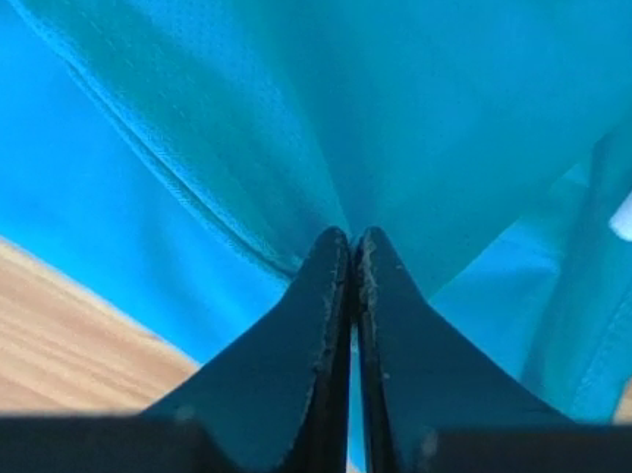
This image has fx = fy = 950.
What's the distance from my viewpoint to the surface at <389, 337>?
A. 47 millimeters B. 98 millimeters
B
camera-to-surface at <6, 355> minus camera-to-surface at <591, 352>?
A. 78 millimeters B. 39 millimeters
B
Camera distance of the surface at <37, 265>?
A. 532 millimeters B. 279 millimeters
B
